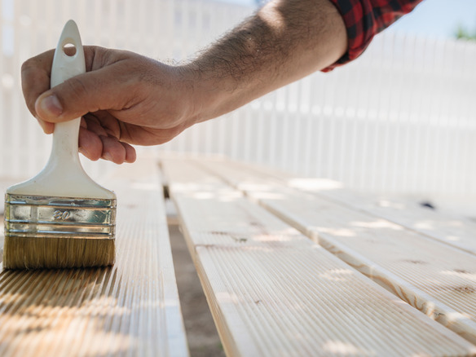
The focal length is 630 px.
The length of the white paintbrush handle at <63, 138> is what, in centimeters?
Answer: About 12.6 centimeters
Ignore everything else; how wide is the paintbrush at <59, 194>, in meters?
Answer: About 0.075 meters
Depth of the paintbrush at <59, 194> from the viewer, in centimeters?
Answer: About 44.4 centimeters
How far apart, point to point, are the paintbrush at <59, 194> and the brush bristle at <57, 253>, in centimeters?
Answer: About 4.4 centimeters
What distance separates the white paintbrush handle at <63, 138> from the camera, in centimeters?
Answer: About 45.6 centimeters
